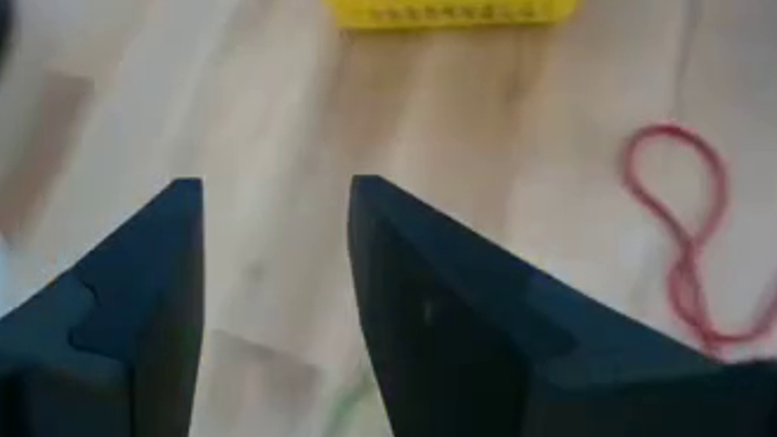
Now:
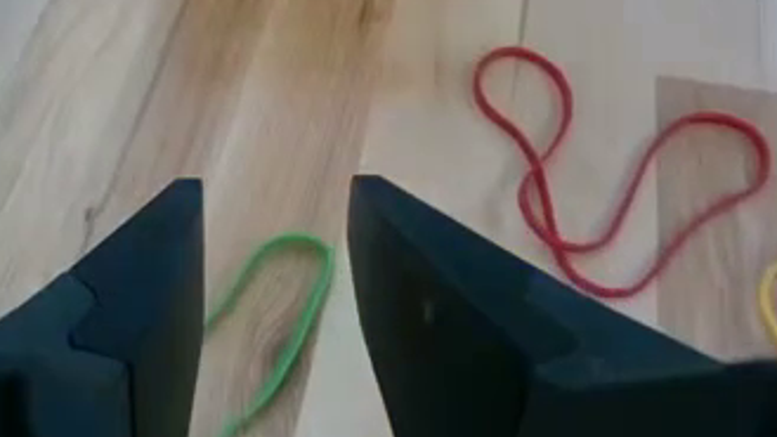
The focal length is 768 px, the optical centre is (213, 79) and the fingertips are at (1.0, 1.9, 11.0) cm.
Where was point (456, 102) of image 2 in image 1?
[605, 179]
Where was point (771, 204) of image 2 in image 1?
out of view
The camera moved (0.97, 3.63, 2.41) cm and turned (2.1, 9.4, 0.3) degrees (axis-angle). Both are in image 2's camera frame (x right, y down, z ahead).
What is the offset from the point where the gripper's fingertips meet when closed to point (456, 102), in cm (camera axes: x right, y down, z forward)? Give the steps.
In image 1: (605, 179)
Lens distortion: small
With the camera's turn undone = (605, 179) rotated by (-2.1, -9.4, -0.3) degrees = (459, 199)
Parallax in y = 199 − 102 = 97 px
Pixels from centre = 199 − 79 = 120 px
Depth = (focal length × move down − pixels from centre × move ahead) / parallax = (768 × 3.63 − 120 × 2.41) / 97 = (2787.84 − 289.2) / 97 = 2498.64 / 97 = 25.8 cm
Right of the camera = (x − centre x) × depth / focal length = (456 − 213) × 25.8 / 768 = 8.2 cm
Down from the camera = (y − centre y) × depth / focal length = (102 − 79) × 25.8 / 768 = 0.8 cm
Offset = (right, down, depth) − fingertips = (8.2, 0.8, 25.8) − (1.0, 1.9, 11.0) = (7.2, -1.1, 14.8) cm
Would the fingertips close on that exact spot? no
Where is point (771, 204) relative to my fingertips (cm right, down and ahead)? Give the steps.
In image 1: out of view, so can't triangulate
Estimated depth ≈ 22.0 cm
Right of the camera ≈ 16.2 cm
Down from the camera ≈ 3.6 cm
Offset = (right, down, depth) − fingertips = (16.2, 3.6, 22.0) − (1.0, 1.9, 11.0) = (15.2, 1.7, 11.0) cm
Would the fingertips close on that exact spot? no
